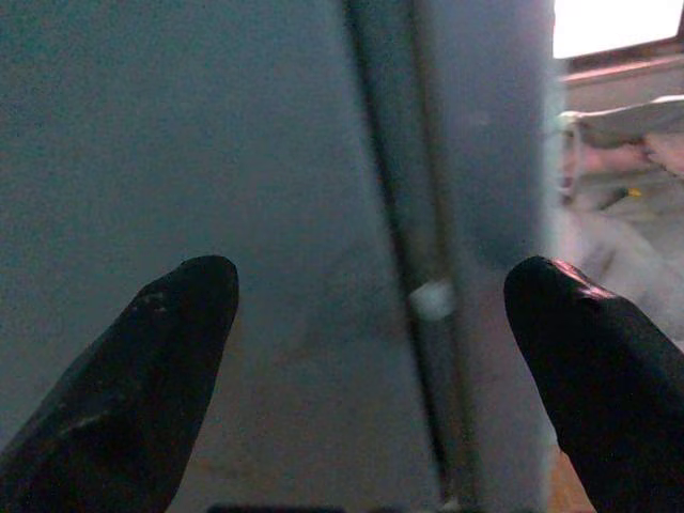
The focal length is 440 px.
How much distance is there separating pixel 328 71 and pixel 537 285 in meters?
0.062

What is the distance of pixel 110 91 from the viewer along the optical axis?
9.3 centimetres

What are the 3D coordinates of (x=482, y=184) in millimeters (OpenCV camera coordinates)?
(30, -16, 97)

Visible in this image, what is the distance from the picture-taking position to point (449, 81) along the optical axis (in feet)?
0.280

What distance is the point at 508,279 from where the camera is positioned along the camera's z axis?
10.4 cm

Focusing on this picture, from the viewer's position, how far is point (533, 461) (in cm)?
15.3

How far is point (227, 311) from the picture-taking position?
0.296ft

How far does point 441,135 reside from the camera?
91 millimetres

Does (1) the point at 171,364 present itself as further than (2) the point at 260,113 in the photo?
No

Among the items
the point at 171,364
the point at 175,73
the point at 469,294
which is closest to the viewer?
the point at 171,364

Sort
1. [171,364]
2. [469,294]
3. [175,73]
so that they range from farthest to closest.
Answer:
[469,294], [175,73], [171,364]

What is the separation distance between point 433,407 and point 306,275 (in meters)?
0.066

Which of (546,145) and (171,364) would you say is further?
(546,145)

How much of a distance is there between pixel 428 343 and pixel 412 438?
0.150ft

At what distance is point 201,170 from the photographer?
0.101 m

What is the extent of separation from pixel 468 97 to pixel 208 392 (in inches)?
2.98

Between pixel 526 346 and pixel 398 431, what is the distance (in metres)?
0.074

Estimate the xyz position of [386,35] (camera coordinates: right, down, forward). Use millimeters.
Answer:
(7, -42, 83)

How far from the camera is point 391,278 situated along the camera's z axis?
115 mm

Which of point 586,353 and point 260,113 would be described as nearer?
point 586,353

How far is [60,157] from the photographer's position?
10.3 cm

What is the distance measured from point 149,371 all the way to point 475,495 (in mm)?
148

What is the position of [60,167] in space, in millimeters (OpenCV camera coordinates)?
(-69, -21, 104)
